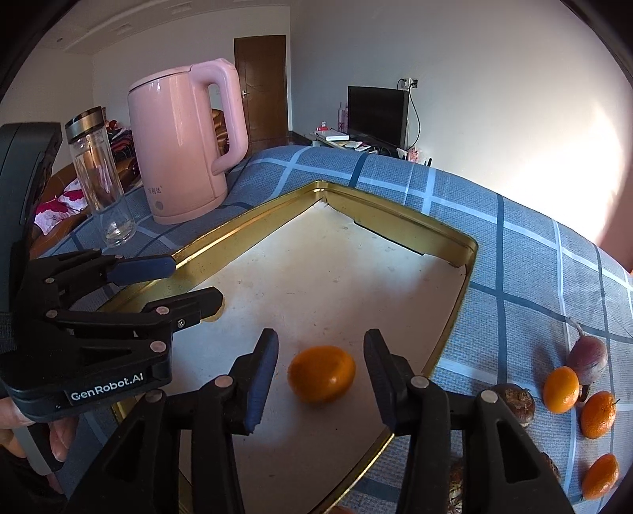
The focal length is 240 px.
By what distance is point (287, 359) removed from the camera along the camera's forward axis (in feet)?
0.528

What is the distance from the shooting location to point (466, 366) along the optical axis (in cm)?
15.5

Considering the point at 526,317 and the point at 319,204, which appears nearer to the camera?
the point at 526,317

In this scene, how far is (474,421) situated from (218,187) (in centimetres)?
38.4

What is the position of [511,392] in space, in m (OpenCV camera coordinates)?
(0.131, 0.082, 0.111)

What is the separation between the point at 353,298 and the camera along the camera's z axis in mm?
203

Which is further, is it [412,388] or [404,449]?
[404,449]

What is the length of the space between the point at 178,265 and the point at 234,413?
6.39 inches

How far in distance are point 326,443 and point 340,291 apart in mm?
125

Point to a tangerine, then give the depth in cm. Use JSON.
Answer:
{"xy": [321, 374], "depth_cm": 11.6}

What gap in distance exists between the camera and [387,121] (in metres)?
1.463

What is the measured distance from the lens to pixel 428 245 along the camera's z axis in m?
0.231

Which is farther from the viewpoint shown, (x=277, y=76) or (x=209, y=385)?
(x=277, y=76)

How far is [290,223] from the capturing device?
27.3 centimetres

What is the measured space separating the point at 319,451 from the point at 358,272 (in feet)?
0.516

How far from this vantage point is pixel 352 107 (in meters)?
1.772

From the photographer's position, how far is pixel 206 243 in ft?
0.658

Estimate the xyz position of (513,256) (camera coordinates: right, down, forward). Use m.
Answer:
(0.235, -0.019, 0.226)
